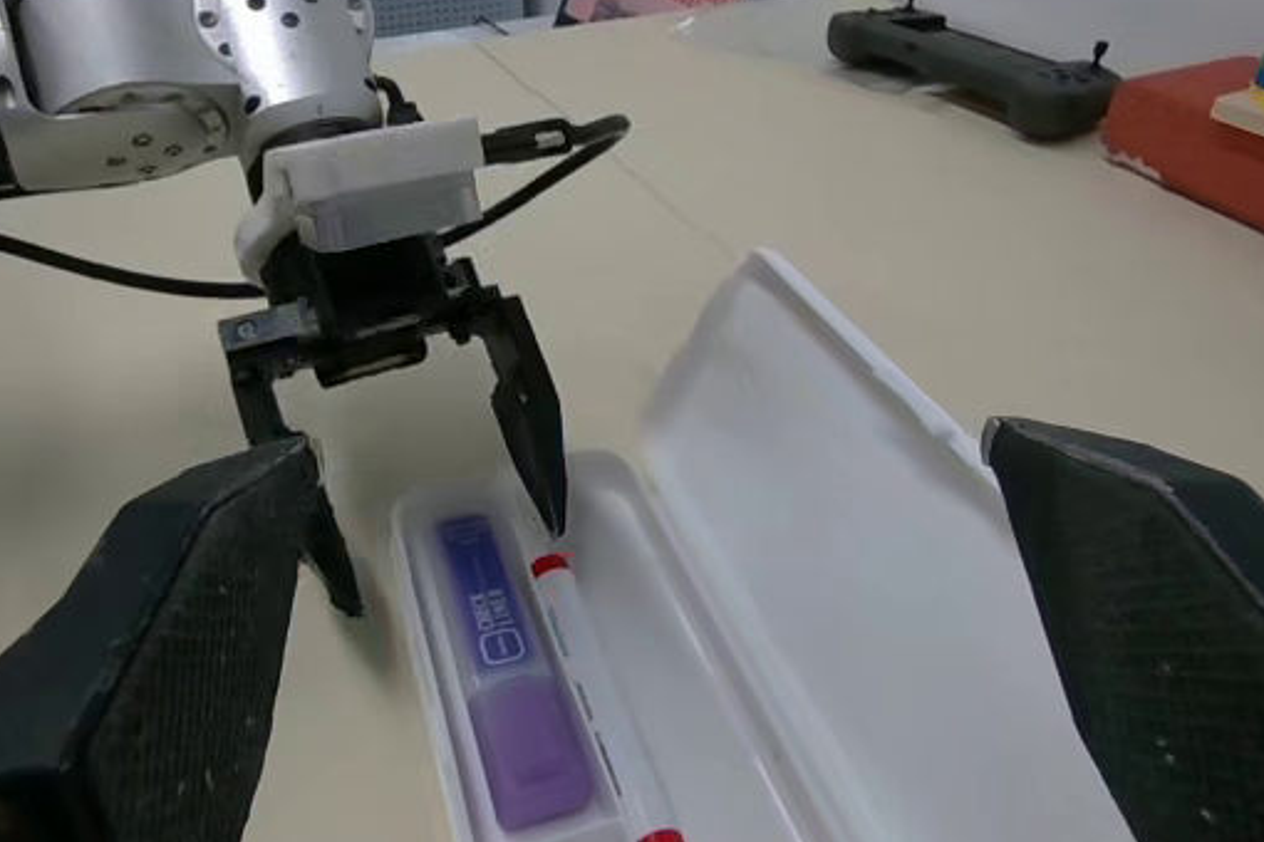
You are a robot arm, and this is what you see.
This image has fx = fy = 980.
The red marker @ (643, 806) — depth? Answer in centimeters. ~25.6 cm
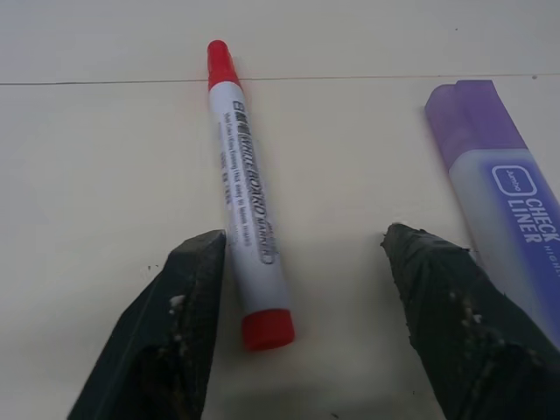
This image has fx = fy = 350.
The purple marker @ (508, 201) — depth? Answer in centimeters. ~10.5 cm
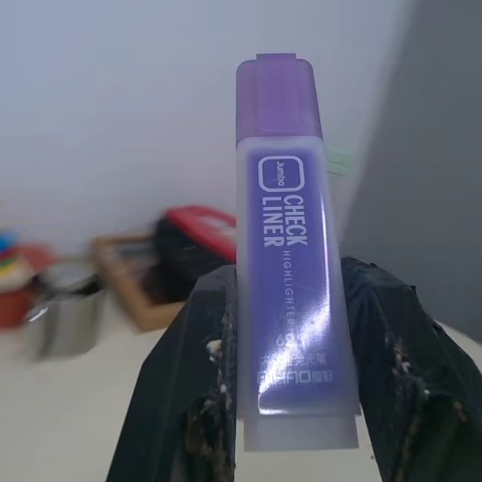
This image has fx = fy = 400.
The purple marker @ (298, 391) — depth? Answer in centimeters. ~8.1 cm
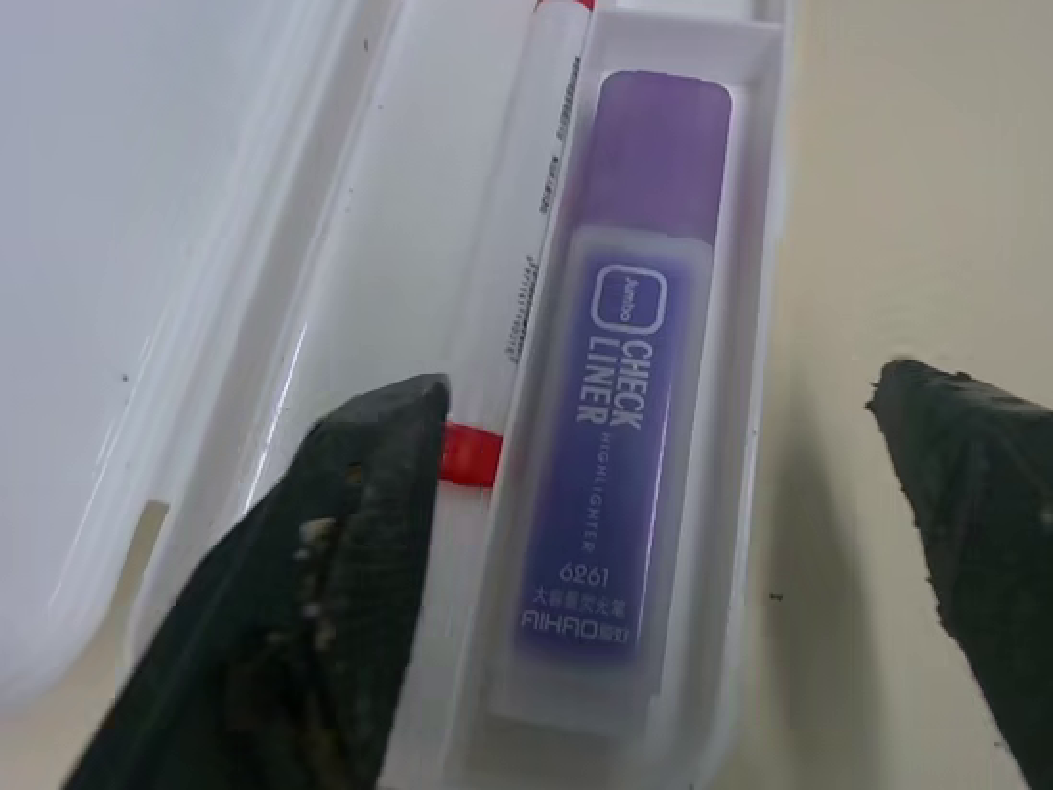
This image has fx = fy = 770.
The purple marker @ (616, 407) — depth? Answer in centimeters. ~11.8 cm
